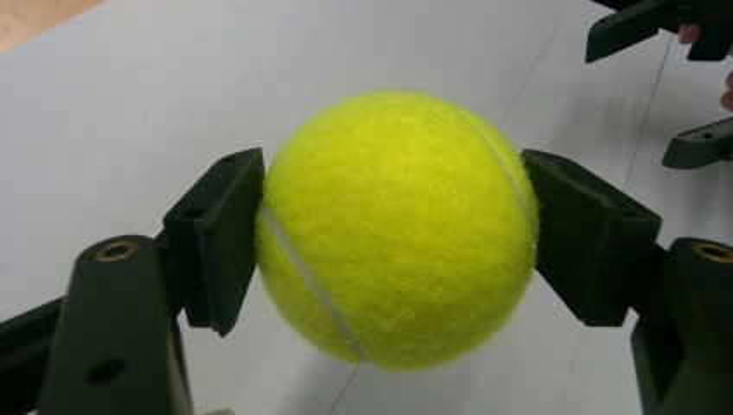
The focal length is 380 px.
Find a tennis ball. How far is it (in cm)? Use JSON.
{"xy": [395, 241], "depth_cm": 7.9}
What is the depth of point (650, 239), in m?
0.075
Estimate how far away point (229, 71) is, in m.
0.258
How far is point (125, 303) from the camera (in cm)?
6.0
